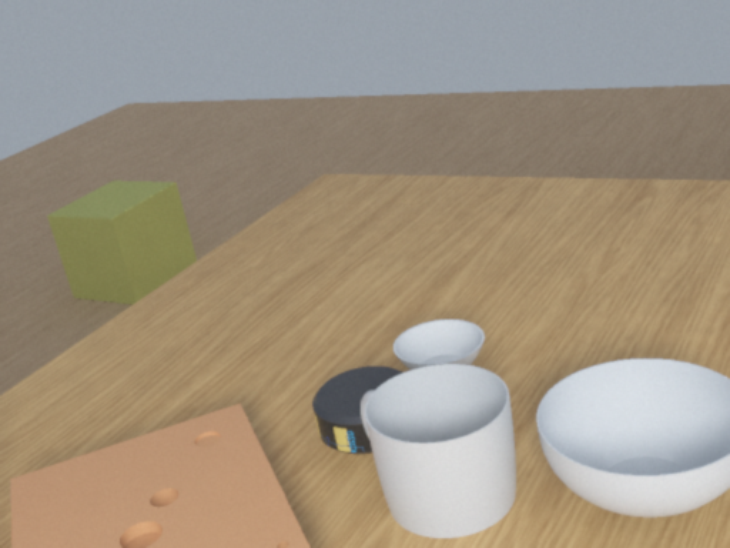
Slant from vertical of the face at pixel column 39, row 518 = 90 degrees
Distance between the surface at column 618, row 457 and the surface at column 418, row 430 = 146 millimetres
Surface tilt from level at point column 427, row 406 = 88 degrees
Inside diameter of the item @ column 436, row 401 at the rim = 97 millimetres
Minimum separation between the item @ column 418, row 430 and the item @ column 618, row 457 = 17 millimetres
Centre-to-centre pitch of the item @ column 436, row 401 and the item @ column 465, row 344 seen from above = 175 millimetres
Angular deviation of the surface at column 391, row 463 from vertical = 1 degree
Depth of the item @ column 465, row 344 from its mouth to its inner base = 26 millimetres
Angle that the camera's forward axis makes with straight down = 66 degrees
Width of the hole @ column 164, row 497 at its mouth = 21 millimetres
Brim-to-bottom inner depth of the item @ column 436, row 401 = 77 millimetres
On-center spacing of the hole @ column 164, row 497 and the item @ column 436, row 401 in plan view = 201 millimetres
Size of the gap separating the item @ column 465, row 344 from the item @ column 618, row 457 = 126 millimetres
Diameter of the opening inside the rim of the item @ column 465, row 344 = 76 millimetres
